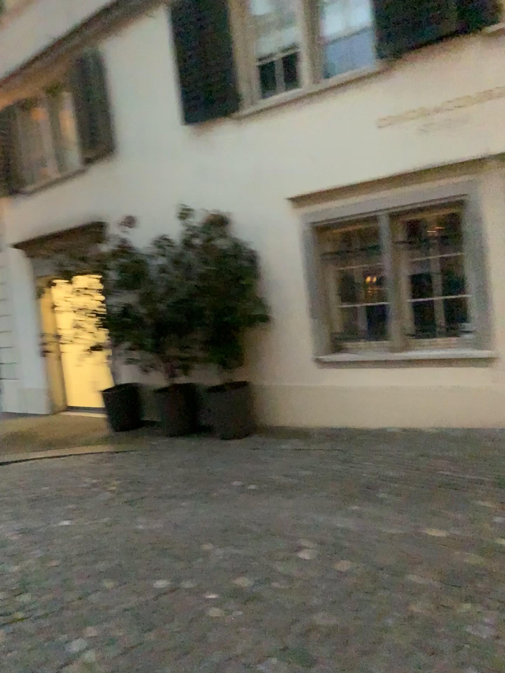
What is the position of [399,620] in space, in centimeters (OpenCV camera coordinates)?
(61, 121, 231)

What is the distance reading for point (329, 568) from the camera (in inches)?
111

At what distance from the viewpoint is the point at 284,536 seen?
10.7ft

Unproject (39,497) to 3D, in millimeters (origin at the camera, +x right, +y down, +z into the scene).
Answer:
(-1748, 1385, 4605)

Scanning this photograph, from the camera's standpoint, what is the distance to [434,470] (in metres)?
4.07

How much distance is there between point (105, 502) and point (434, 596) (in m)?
2.65

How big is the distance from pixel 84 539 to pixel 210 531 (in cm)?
85

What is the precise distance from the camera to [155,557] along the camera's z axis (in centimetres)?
320

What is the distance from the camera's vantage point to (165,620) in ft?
8.28

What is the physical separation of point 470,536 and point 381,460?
151cm

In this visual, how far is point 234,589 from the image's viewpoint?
2.73 metres

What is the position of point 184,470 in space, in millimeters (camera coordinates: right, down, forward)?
(-580, 1221, 4816)

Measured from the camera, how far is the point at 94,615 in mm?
2654

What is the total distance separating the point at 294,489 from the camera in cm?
403

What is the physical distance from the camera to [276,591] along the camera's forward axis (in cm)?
266
